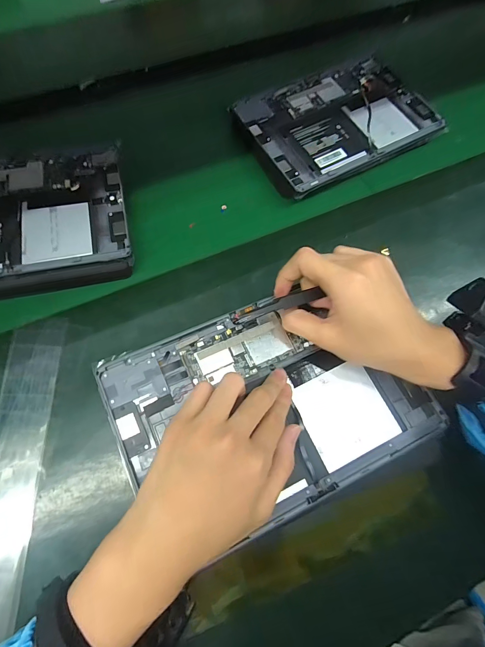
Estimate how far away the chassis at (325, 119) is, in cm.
44.4
